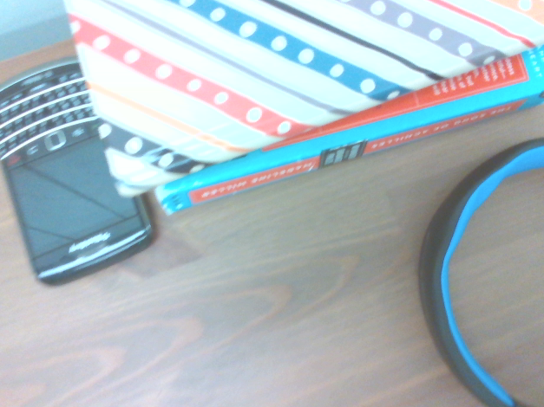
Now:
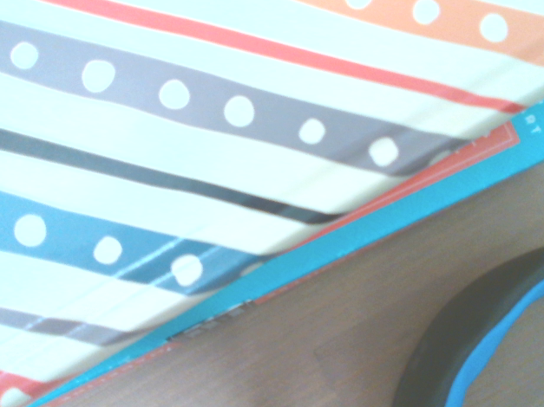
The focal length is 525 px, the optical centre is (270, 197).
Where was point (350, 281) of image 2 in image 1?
[415, 156]
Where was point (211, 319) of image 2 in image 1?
[344, 145]
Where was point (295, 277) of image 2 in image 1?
[394, 131]
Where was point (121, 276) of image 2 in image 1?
[339, 83]
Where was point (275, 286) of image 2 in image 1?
[382, 134]
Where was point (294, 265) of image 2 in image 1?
[395, 124]
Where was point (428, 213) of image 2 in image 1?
[472, 110]
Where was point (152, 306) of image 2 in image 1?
[351, 99]
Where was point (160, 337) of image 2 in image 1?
[318, 148]
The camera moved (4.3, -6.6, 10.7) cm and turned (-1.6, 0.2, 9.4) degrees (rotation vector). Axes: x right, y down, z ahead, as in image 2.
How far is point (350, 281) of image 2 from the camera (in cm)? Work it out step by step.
In image 1: (415, 156)
Lens distortion: small
Corrected for the turn = (415, 156) rotated by (1.6, -0.2, -9.4) degrees = (404, 118)
Parallax in y = 118 - 281 = -163 px
Pixels from centre = 118 - 197 = -79 px
Depth = (focal length * move down - pixels from centre * move ahead) / parallax = (525 * (-6.6) - (-79) * 10.7) / (-163) = (-3465 - (-845.3)) / (-163) = -2619.7 / (-163) = 16.1 cm
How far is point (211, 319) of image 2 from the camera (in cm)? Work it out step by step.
In image 1: (344, 145)
Lens distortion: small
Corrected for the turn = (344, 145) rotated by (1.6, -0.2, -9.4) degrees = (332, 119)
Parallax in y = 119 - 319 = -200 px
Pixels from centre = 119 - 197 = -78 px
Depth = (focal length * move down - pixels from centre * move ahead) / parallax = (525 * (-6.6) - (-78) * 10.7) / (-200) = (-3465 - (-834.6)) / (-200) = -2630.4 / (-200) = 13.2 cm
